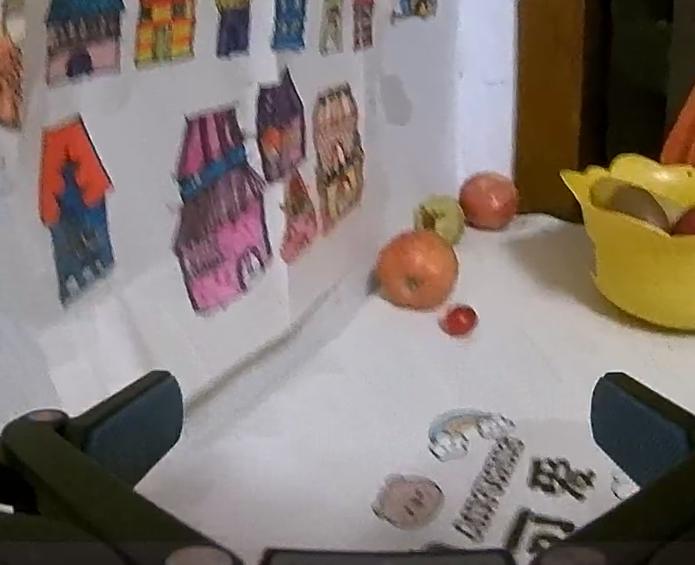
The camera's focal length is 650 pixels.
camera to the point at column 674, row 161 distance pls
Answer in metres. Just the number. 0.911
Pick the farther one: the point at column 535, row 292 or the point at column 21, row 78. point at column 535, row 292
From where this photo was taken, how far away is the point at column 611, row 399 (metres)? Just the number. 0.126
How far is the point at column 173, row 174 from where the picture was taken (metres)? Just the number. 0.324
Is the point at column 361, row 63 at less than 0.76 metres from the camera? yes
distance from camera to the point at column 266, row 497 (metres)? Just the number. 0.332
